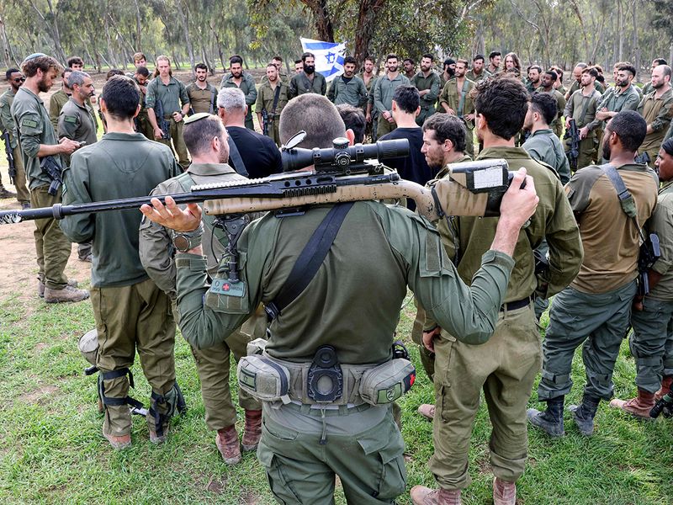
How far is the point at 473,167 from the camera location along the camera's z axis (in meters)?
2.08

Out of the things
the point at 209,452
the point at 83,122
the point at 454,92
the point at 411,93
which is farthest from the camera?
the point at 454,92

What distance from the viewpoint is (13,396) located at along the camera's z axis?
14.7ft

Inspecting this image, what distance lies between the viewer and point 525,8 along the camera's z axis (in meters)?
54.5

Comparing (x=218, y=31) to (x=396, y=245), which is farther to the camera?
(x=218, y=31)

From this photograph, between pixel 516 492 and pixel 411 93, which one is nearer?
pixel 516 492

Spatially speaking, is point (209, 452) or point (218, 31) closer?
point (209, 452)

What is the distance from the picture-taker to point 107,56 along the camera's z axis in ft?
237

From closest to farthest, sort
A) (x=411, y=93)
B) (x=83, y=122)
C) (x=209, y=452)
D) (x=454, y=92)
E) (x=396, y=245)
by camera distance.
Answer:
(x=396, y=245) < (x=209, y=452) < (x=411, y=93) < (x=83, y=122) < (x=454, y=92)

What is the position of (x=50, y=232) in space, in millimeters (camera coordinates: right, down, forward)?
(-3257, -225, 6086)

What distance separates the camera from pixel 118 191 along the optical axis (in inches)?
142

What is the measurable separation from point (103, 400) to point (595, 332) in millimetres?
3576

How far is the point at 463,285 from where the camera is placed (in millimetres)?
1997

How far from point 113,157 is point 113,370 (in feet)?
4.93

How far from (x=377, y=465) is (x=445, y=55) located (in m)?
19.6

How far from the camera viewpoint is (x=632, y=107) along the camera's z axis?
9750 millimetres

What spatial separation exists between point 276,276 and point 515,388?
5.72 ft

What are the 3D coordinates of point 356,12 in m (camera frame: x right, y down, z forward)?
(0.61, -7.38, 16.41)

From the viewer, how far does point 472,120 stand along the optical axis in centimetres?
1112

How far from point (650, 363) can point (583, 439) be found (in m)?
0.79

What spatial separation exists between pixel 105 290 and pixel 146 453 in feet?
3.96

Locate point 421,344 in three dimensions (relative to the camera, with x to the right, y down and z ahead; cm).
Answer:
(55, 59, 344)

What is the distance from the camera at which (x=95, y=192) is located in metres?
3.56
